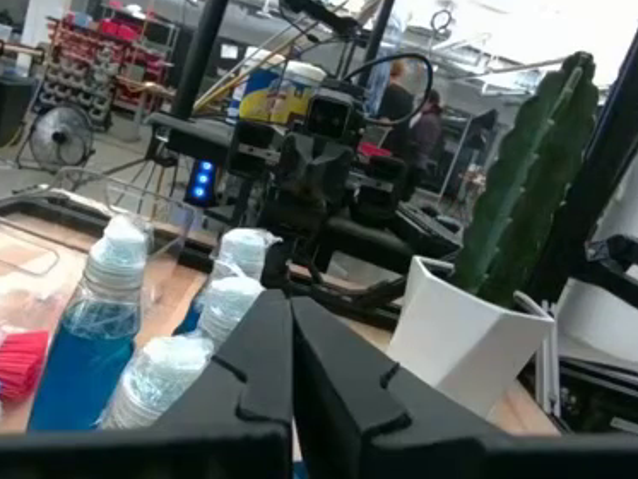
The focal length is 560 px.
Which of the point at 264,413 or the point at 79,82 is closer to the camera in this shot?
the point at 264,413

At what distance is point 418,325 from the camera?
1.861 ft

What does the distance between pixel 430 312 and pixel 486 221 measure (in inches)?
4.03

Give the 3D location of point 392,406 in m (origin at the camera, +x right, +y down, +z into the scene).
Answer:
(0.008, 0.019, 0.066)

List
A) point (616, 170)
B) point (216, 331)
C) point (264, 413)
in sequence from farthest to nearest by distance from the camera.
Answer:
point (616, 170) > point (216, 331) > point (264, 413)

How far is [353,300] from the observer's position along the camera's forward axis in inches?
31.23

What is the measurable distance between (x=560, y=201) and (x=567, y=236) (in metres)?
0.279

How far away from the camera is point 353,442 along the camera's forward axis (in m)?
0.068

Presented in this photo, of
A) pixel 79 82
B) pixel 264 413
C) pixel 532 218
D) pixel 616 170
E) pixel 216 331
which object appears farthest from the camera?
pixel 79 82

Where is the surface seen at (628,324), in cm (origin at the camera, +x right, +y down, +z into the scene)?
(173.4, 47.6, 339.6)

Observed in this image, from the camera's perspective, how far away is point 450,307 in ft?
1.776

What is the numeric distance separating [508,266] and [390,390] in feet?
1.676

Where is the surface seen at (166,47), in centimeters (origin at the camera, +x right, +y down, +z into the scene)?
(-119.3, -150.8, 417.2)

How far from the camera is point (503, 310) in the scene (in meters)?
0.526

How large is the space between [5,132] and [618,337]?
157.20 inches

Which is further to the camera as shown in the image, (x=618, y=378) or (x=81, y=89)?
(x=81, y=89)

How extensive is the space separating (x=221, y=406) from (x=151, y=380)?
5.02 inches

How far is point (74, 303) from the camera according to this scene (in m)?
0.282

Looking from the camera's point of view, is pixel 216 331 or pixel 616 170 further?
pixel 616 170

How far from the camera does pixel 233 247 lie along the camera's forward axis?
28.1 centimetres

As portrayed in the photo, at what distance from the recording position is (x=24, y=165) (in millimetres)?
3306

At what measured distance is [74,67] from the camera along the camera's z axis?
11.744ft

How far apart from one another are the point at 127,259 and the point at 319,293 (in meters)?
0.519
